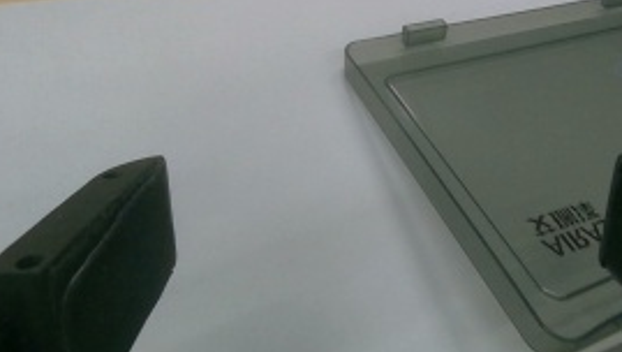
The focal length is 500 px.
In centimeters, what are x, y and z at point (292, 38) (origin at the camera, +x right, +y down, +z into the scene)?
(-0.8, -6.0, 21.7)

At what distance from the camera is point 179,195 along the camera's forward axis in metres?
0.173

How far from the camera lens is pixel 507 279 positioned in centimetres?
15.6

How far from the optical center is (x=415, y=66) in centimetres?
21.0

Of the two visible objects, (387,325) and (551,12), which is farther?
(551,12)

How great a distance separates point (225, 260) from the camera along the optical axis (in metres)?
0.162

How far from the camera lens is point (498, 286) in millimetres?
160

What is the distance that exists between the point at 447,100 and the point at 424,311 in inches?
3.49

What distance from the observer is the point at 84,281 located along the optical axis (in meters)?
0.065

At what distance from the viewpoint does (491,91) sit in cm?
20.8

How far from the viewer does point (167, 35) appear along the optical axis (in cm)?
21.2

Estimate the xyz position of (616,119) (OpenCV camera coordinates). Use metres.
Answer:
(0.131, -0.024, 0.207)

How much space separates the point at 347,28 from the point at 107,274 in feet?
0.586

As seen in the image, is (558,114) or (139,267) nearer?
(139,267)

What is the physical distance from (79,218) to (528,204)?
0.156m

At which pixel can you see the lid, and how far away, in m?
[609, 130], 0.204 m

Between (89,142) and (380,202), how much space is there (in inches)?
4.14

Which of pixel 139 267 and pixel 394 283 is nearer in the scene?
pixel 139 267
